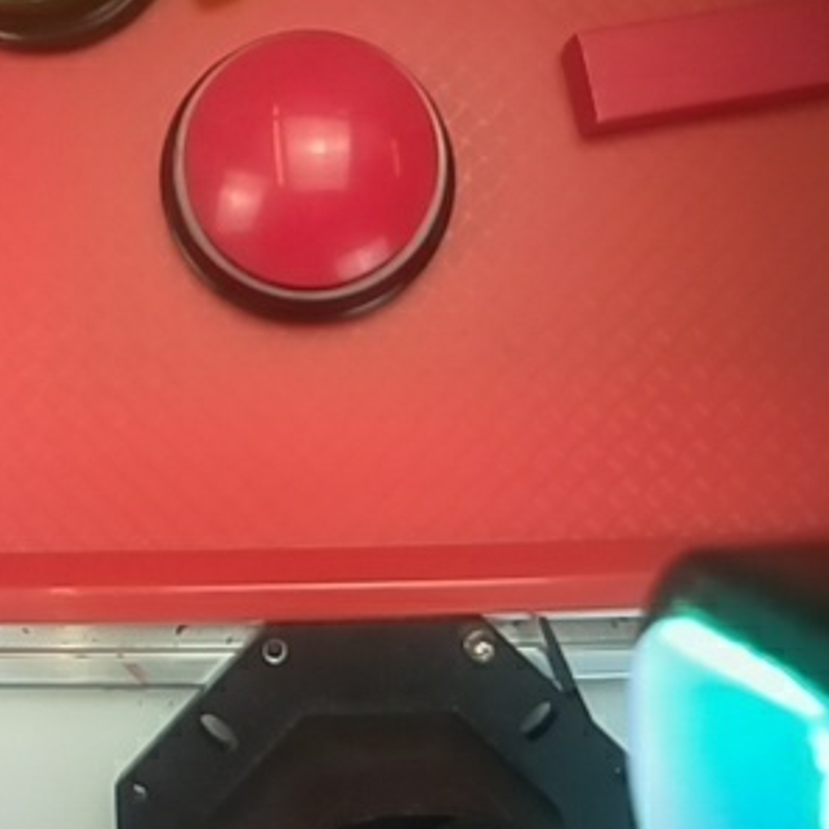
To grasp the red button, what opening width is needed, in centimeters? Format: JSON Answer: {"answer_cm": 8}
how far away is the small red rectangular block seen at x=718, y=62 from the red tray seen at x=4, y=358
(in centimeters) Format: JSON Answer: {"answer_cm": 25}
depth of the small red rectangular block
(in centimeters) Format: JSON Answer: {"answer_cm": 29}
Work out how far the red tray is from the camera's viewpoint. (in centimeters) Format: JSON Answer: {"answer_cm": 30}
